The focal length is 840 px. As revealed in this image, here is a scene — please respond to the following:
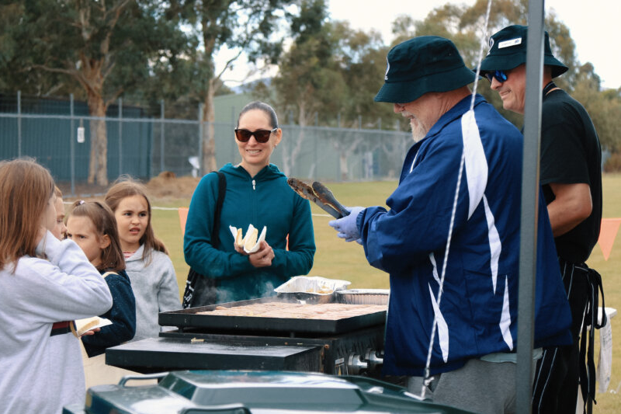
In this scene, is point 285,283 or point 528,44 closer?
point 528,44

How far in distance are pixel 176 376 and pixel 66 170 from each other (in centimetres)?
3074

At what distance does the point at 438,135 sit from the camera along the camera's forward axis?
8.37 ft

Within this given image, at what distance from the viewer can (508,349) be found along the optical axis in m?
2.49

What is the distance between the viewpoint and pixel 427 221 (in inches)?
95.6

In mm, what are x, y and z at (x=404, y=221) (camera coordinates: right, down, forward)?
(270, 42, 2449)

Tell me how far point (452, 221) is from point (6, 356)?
1632 mm

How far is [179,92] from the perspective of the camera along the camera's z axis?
105 ft

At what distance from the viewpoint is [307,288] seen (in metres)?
3.77

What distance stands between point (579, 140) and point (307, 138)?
1443 inches

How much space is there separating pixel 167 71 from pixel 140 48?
1409 millimetres

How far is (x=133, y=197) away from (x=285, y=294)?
3.76 ft

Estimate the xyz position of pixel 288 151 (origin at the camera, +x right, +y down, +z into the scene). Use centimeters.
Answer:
(-102, -253, 3866)

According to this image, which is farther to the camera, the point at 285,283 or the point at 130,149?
the point at 130,149

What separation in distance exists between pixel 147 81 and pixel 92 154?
12.4 feet

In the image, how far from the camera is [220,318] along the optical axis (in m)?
2.80

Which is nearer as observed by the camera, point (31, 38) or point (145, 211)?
point (145, 211)

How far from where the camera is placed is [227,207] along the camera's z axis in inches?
156

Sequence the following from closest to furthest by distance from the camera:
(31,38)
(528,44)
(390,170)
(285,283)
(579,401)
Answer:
1. (528,44)
2. (285,283)
3. (579,401)
4. (31,38)
5. (390,170)

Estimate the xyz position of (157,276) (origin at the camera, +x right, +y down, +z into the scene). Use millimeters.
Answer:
(-759, 348, 4180)

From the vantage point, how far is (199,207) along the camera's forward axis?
12.9ft

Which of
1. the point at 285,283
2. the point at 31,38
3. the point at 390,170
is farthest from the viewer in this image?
the point at 390,170

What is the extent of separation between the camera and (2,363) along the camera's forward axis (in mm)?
2919
